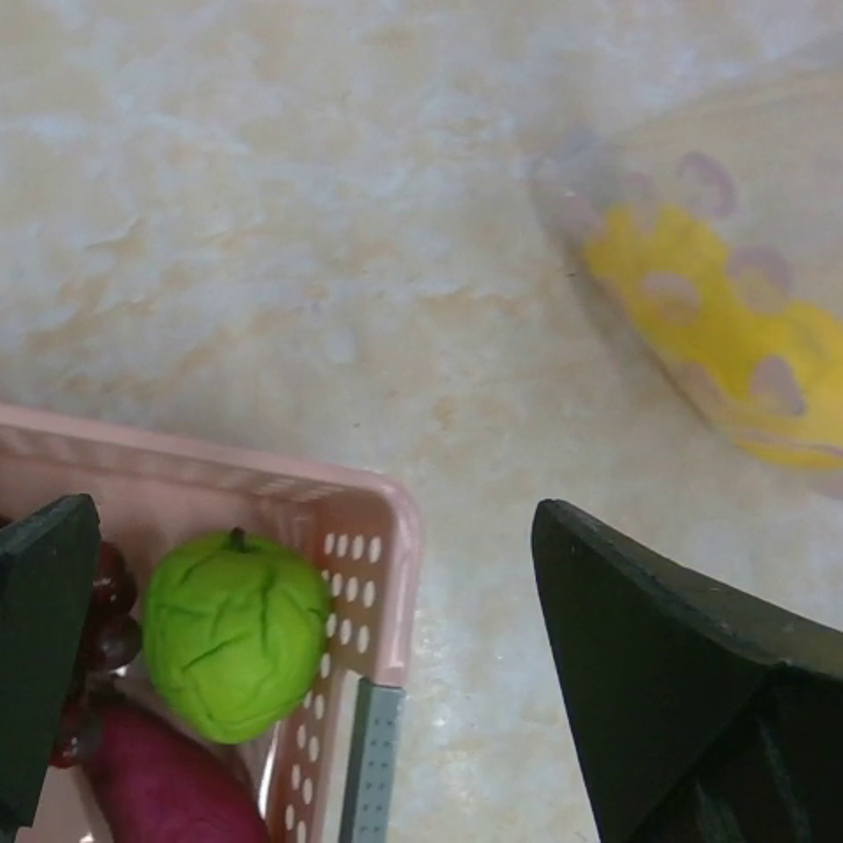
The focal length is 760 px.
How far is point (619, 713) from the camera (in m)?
0.106
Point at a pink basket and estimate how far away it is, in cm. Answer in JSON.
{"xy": [352, 562], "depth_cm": 27.0}
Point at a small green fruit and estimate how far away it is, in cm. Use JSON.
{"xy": [234, 633], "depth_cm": 24.4}
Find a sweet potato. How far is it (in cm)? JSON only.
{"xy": [167, 791], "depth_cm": 25.6}
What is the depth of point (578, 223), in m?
0.364
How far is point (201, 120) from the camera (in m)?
0.330
